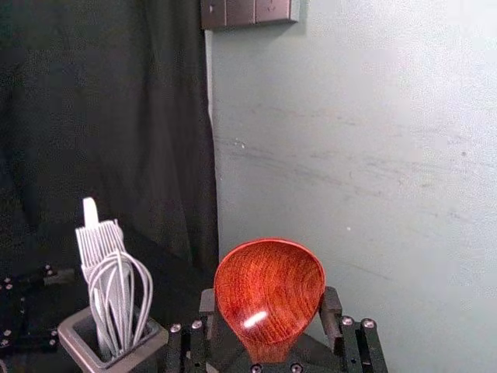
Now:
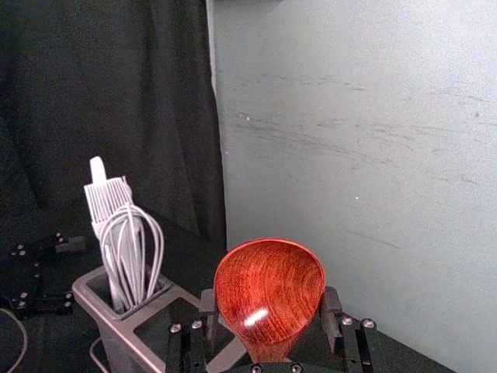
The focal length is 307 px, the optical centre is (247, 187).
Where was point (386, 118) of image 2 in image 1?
[377, 152]
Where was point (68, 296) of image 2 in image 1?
[53, 333]
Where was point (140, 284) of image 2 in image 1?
[127, 328]
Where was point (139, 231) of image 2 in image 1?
[128, 276]
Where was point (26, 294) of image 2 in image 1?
[9, 331]
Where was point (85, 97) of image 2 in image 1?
[82, 122]
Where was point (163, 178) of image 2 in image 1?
[157, 202]
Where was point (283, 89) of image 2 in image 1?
[278, 120]
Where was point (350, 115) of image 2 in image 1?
[342, 148]
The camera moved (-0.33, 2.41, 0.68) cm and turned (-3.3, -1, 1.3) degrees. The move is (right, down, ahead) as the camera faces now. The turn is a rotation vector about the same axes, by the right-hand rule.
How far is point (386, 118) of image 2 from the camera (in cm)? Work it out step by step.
Match in image 1: (377, 152)
Lens distortion: small
With the camera's turn undone = (377, 152) rotated by (3.3, 1, -1.3) degrees = (383, 131)
Parallax in y = 131 - 118 = 13 px
Pixels from centre = 131 - 187 = -56 px
Depth = (focal length * move down - pixels from centre * move ahead) / parallax = (307 * 2.41 - (-56) * 0.68) / 13 = (739.87 - (-38.08)) / 13 = 777.95 / 13 = 59.8 cm
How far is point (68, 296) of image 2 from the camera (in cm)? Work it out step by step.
Match in image 1: (53, 333)
Lens distortion: small
With the camera's turn undone = (53, 333) rotated by (3.3, 1, -1.3) degrees = (68, 315)
Parallax in y = 315 - 296 = 19 px
Pixels from centre = 315 - 187 = 128 px
Depth = (focal length * move down - pixels from centre * move ahead) / parallax = (307 * 2.41 - 128 * 0.68) / 19 = (739.87 - 87.04) / 19 = 652.83 / 19 = 34.4 cm
